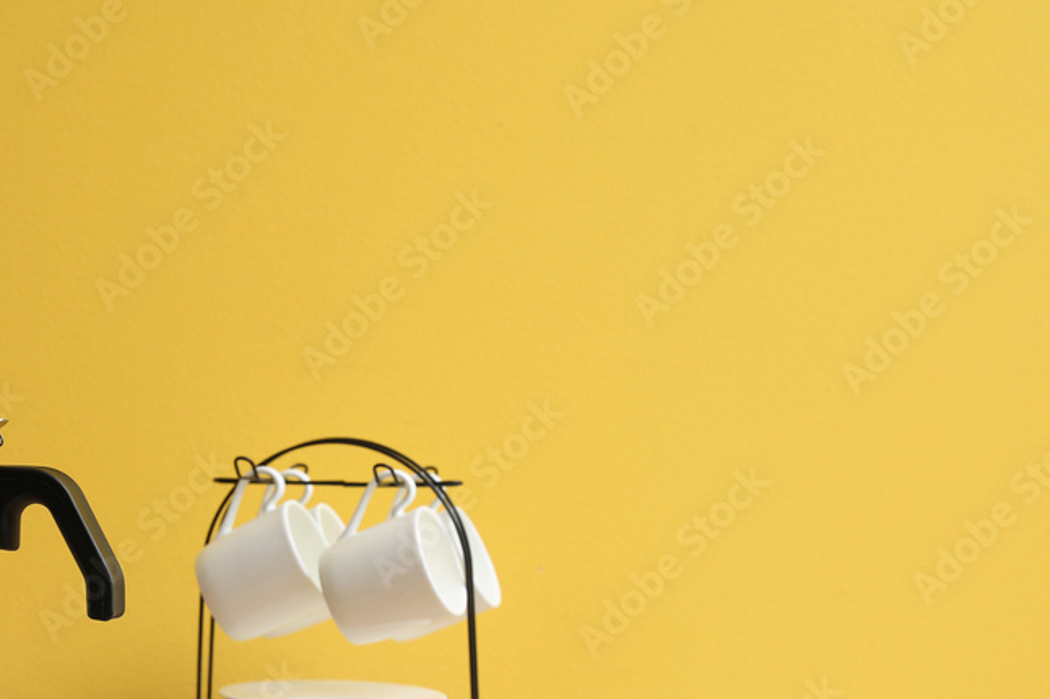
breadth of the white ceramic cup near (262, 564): 6.2 cm
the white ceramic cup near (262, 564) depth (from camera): 109.5 cm
